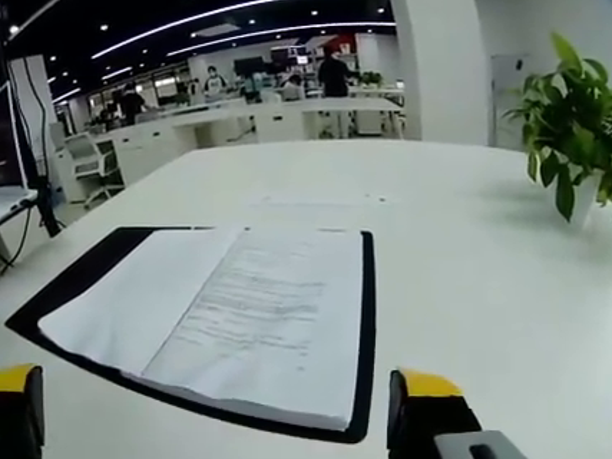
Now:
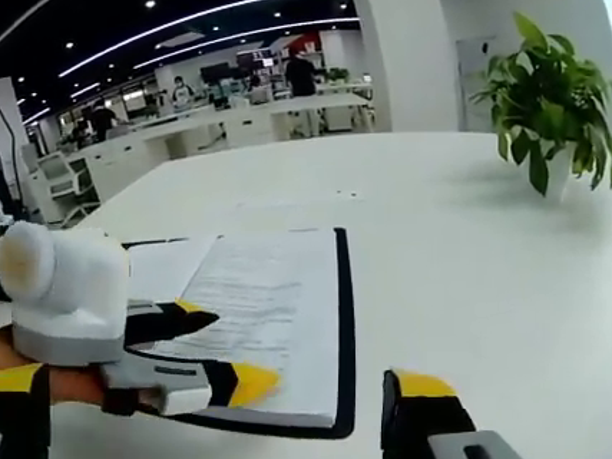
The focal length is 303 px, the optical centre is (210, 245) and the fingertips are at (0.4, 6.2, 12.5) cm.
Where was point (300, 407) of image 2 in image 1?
[316, 408]
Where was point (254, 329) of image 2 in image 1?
[275, 324]
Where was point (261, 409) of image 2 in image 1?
[276, 406]
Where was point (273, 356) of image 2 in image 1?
[292, 354]
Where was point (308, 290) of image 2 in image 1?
[332, 290]
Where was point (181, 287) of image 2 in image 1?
[204, 276]
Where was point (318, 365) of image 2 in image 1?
[337, 366]
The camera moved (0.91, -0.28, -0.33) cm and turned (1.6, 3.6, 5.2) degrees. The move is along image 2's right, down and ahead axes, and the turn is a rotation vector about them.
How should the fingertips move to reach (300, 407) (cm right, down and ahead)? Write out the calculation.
Match in image 1: (316, 408)
Lens distortion: too large to triangulate
Estimated depth ≈ 19.4 cm
Right of the camera ≈ 6.7 cm
Down from the camera ≈ 12.0 cm
Offset = (right, down, depth) - fingertips = (6.7, 12.0, 19.4) - (0.4, 6.2, 12.5) = (6.3, 5.8, 6.9) cm
If I closed now, would that point be between the fingertips? no
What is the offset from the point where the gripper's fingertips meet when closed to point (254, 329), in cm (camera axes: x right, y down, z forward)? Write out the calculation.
Match in image 1: (275, 324)
Lens distortion: small
With the camera's turn undone = (275, 324) rotated by (-1.6, -3.6, -5.2) degrees = (263, 327)
Shift in x = 263 - 254 = 9 px, too small to triangulate
Estimated depth ≈ 28.6 cm
Right of the camera ≈ 4.3 cm
Down from the camera ≈ 8.2 cm
Offset = (right, down, depth) - fingertips = (4.3, 8.2, 28.6) - (0.4, 6.2, 12.5) = (3.9, 2.0, 16.1) cm
If I closed now, would that point be between the fingertips? no
